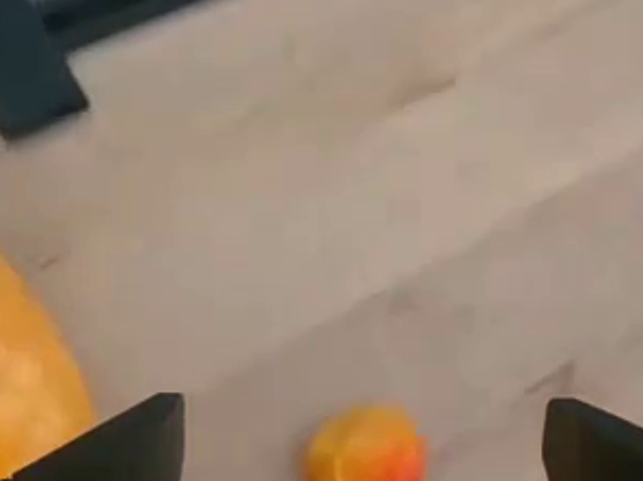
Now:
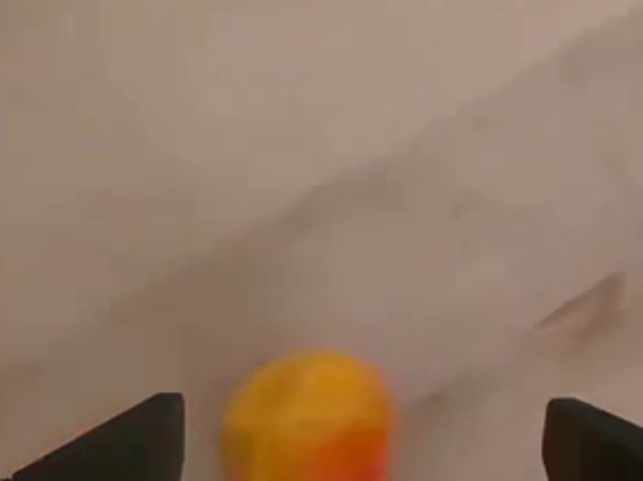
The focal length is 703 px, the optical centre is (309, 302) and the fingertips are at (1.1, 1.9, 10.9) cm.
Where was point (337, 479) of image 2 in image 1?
out of view
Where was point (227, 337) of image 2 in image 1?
[307, 396]
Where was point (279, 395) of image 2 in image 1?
[348, 430]
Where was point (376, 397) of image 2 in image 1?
[414, 433]
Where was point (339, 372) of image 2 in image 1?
[389, 413]
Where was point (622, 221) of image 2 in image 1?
[571, 324]
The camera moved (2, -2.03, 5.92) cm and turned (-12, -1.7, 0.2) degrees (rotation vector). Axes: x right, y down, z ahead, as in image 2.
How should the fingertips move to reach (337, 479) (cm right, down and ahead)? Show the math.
Match in image 1: out of view, so can't triangulate
Estimated depth: about 11.5 cm
Right of the camera = (x - centre x) * depth / focal length = (337 - 309) * 11.5 / 703 = 0.5 cm
Down from the camera = (y - centre y) * depth / focal length = (479 - 302) * 11.5 / 703 = 2.9 cm
Offset = (right, down, depth) - fingertips = (0.5, 2.9, 11.5) - (1.1, 1.9, 10.9) = (-0.6, 1.0, 0.6) cm
Between the fingers? maybe
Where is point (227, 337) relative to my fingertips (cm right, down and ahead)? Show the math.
Match in image 1: (307, 396)
Lens distortion: small
With the camera's turn undone = (307, 396) rotated by (12, 1.7, -0.2) degrees = (328, 248)
Parallax in x = 328 - 227 = 101 px
Pixels from centre = 328 - 309 = 19 px
Depth = (focal length * move right - pixels from centre * move ahead) / parallax = (703 * 2 - 19 * 5.92) / 101 = (1406 - 112.48) / 101 = 1293.52 / 101 = 12.8 cm
Right of the camera = (x - centre x) * depth / focal length = (227 - 309) * 12.8 / 703 = -1.5 cm
Down from the camera = (y - centre y) * depth / focal length = (337 - 302) * 12.8 / 703 = 0.6 cm
Offset = (right, down, depth) - fingertips = (-1.5, 0.6, 12.8) - (1.1, 1.9, 10.9) = (-2.6, -1.3, 1.9) cm
Between the fingers? no
